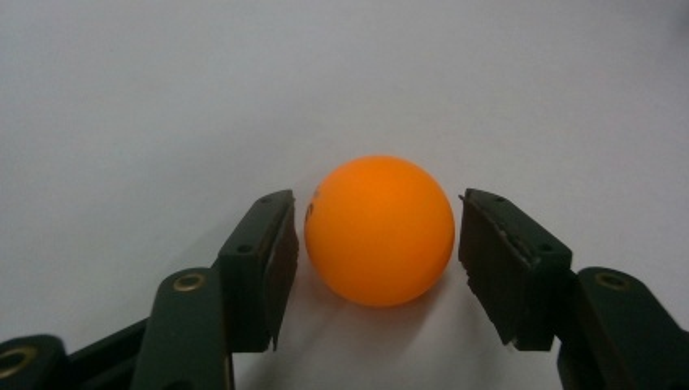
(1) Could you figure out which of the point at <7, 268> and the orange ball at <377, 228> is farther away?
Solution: the point at <7, 268>
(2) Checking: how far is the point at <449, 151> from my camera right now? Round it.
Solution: 6 inches
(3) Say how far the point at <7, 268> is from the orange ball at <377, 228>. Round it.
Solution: 4 inches
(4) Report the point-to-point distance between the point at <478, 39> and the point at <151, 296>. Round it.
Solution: 8 inches
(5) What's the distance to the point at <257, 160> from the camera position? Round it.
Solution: 5 inches
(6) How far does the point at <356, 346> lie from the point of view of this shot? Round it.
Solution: 4 inches
